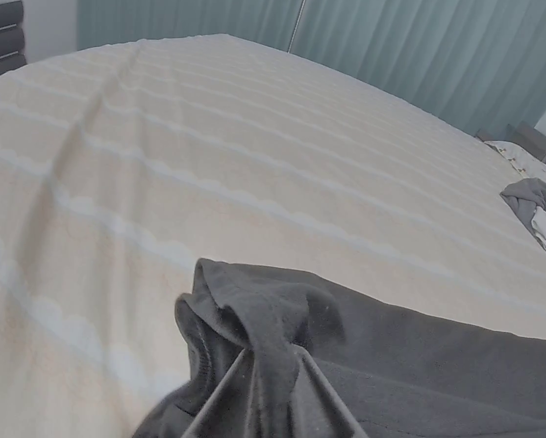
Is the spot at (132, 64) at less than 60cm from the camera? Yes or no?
yes
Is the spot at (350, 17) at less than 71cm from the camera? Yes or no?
no
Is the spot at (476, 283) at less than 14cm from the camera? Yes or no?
no
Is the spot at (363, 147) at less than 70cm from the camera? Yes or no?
yes
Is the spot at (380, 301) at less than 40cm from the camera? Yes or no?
yes
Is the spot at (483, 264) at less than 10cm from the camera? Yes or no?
no
